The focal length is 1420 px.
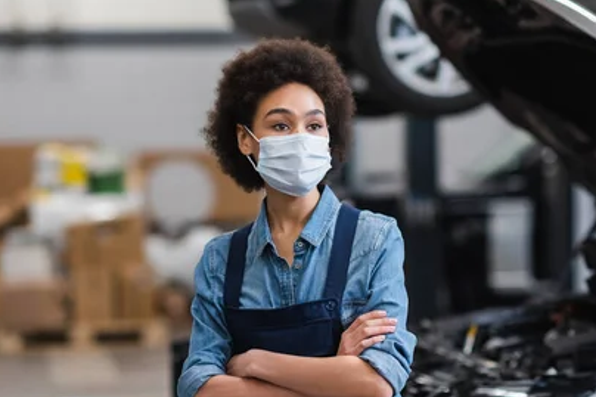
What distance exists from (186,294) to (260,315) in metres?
7.18

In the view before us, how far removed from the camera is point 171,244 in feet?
34.6

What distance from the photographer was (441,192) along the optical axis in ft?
27.5

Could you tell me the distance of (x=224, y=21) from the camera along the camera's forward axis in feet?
42.9

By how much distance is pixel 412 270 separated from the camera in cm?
800

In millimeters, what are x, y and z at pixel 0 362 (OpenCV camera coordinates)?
(-1857, 1024, 8926)

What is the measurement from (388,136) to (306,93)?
10253 millimetres

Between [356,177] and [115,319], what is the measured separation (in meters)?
2.13

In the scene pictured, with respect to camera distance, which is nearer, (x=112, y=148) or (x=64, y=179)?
(x=64, y=179)

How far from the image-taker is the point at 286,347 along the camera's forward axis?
2.72 metres

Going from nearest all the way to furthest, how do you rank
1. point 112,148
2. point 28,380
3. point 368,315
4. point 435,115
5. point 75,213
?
point 368,315 < point 435,115 < point 28,380 < point 75,213 < point 112,148

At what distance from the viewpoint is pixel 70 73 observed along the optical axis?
13.0 meters

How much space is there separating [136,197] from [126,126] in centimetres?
232

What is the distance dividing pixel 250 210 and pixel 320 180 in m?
8.61

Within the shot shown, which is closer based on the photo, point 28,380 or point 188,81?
point 28,380

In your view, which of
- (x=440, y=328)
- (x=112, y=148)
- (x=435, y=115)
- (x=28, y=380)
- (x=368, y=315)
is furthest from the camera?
(x=112, y=148)

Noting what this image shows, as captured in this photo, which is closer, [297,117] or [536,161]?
[297,117]

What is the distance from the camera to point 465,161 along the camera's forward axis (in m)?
13.0

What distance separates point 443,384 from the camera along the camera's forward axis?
3.86 m

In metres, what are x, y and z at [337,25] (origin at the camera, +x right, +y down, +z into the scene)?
(0.18, -0.78, 6.40)

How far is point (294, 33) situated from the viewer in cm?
643

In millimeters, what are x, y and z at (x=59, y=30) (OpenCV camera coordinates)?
(-2145, -1515, 12872)

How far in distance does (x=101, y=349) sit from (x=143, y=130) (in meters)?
3.89
